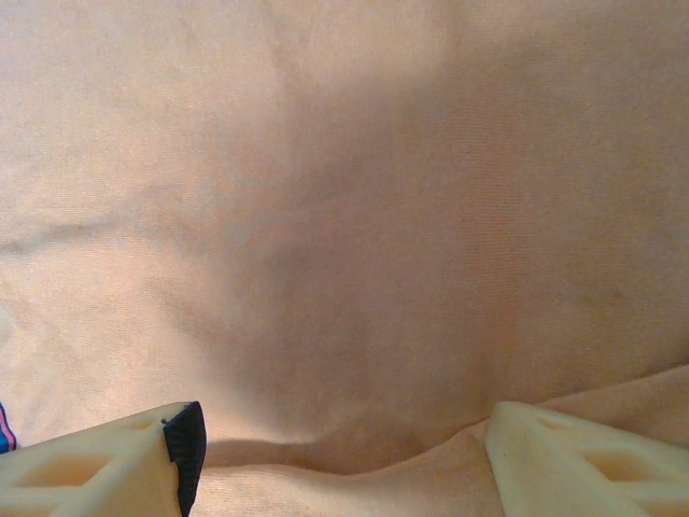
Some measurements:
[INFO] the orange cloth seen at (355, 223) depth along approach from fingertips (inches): 1.0
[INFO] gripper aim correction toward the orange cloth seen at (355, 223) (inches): 0.1 right; 1.5 up
